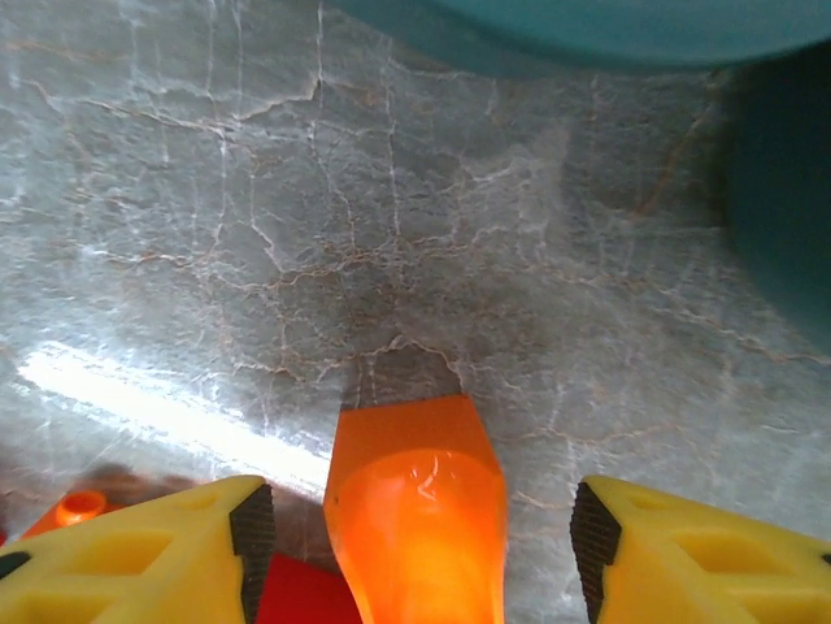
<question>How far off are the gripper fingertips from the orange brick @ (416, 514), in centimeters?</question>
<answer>0.3cm</answer>
